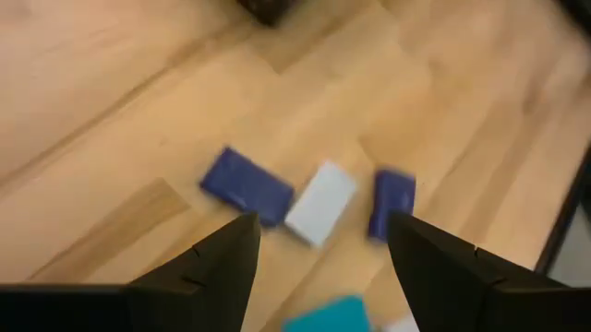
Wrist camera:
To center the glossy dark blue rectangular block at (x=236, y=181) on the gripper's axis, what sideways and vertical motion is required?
5.5 centimeters left, 2.7 centimeters down.
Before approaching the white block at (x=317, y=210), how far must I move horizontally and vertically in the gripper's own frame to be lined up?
0.4 centimeters right, 5.3 centimeters down.
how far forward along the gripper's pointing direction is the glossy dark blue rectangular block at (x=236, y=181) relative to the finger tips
~10.4 centimeters.
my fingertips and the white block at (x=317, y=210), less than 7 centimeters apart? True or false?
False.
